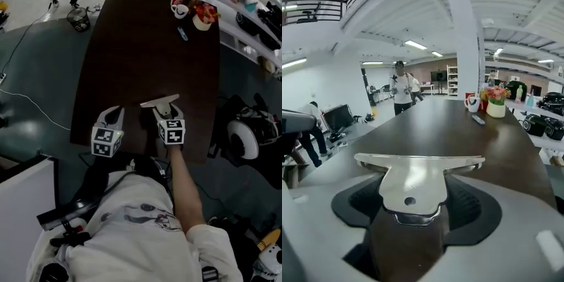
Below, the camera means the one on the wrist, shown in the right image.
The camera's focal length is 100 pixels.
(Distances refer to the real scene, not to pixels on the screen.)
How much is the distance from the point at (496,124) to the point at (338,113)? No need to be exact. Write numbers in words.
=> three hundred twenty-two centimetres
Who's closer to the camera, the point at (498,117) or the point at (343,159)?
=> the point at (343,159)
Is the point at (398,130) nearer the camera than the point at (471,80), or is it the reverse?
=> the point at (398,130)
Give an estimate of the distance between the point at (418,108) and the point at (471,80). No need to be exact. Write numbers in words.
=> sixty centimetres
